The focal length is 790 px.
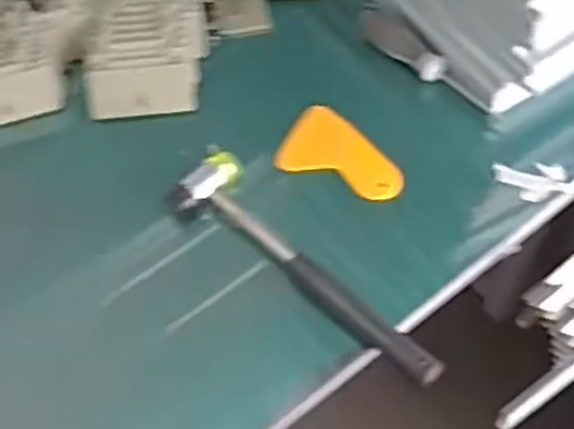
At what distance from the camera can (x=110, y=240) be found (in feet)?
3.106

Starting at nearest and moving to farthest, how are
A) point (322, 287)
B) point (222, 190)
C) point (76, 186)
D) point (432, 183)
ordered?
1. point (322, 287)
2. point (222, 190)
3. point (432, 183)
4. point (76, 186)

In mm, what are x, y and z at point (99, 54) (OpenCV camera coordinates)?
(-158, -136, 673)

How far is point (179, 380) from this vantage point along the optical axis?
0.758 m

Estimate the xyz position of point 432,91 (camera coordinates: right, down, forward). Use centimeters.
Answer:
(12.9, -10.9, 69.5)

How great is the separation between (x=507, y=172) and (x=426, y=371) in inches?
7.32

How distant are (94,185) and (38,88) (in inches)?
10.67

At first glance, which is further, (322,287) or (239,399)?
(239,399)

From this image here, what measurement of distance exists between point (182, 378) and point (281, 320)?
4.33 inches

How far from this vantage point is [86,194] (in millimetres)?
932

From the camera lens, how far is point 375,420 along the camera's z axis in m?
1.133

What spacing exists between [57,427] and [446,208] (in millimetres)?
440

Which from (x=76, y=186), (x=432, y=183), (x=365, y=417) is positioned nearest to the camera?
(x=432, y=183)

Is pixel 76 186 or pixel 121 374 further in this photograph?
pixel 76 186

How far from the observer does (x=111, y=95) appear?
2.200ft

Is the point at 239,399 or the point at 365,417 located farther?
the point at 365,417

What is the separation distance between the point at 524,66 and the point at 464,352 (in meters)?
0.694

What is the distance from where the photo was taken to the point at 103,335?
749 mm

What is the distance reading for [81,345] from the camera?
74.1 centimetres

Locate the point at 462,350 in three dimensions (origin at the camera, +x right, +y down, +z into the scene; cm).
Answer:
(27.0, 21.0, 120.6)

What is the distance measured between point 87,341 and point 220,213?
21.5cm

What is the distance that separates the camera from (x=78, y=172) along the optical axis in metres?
0.925

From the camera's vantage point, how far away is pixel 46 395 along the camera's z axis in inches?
28.15
